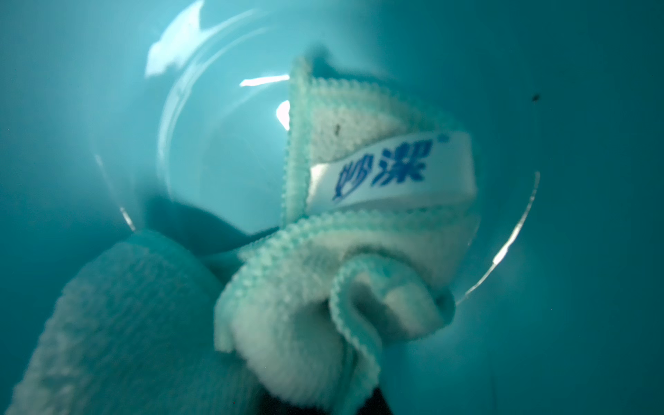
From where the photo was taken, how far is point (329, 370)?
0.068 m

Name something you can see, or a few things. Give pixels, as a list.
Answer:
- cloth [305, 287]

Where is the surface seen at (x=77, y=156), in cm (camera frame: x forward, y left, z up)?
(7.5, 8.3, 1.4)

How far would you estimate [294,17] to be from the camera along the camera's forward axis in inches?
2.64

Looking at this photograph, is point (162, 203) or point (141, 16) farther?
point (162, 203)

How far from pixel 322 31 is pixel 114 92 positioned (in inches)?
2.60

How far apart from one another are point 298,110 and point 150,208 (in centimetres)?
6.7

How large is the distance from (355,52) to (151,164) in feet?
0.257

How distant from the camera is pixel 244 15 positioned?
0.218ft

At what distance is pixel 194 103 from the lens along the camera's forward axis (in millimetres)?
76

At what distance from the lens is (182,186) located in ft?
0.281

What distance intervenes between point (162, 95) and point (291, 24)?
0.046m

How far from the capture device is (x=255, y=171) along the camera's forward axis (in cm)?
8.4

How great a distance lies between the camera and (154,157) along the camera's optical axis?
8.1 centimetres

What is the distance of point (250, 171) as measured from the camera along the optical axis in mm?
84

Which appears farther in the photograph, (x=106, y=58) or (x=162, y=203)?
(x=162, y=203)

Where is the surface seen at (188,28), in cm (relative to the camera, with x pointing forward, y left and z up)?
(6.7, 4.2, 4.7)
